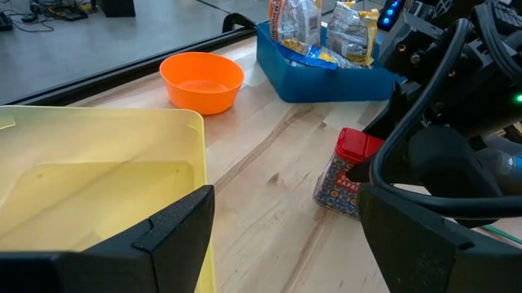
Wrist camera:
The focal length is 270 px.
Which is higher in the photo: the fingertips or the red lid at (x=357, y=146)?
the red lid at (x=357, y=146)
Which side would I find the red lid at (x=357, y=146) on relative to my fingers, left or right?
right
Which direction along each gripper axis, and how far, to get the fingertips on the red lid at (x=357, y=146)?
right 8.1 cm; down 2.9 cm; forward 14.5 cm
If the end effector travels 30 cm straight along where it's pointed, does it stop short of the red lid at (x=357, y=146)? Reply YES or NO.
NO
